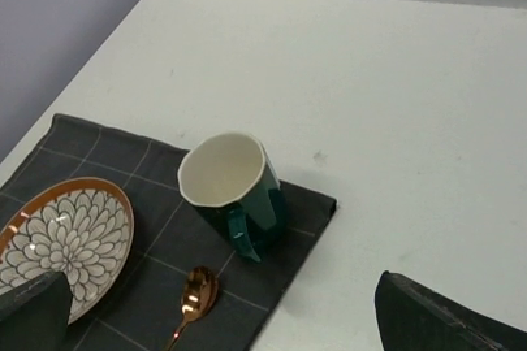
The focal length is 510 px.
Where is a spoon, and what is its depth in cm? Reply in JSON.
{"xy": [199, 297], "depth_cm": 49.8}
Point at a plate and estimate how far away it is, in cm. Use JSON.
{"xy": [74, 230], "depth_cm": 63.1}
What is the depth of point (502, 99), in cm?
51.5
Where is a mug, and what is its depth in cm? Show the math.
Pixel: (228, 180)
Endpoints: (198, 147), (282, 230)
Size in pixels = √((282 − 198)² + (230 − 147)²) = 118 px
Physical size ≈ 11.3 cm
Depth = focal length × physical size / size in pixels = 510 × 11.3 / 118 = 48.8 cm
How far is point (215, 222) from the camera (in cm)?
46.1
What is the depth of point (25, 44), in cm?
81.2
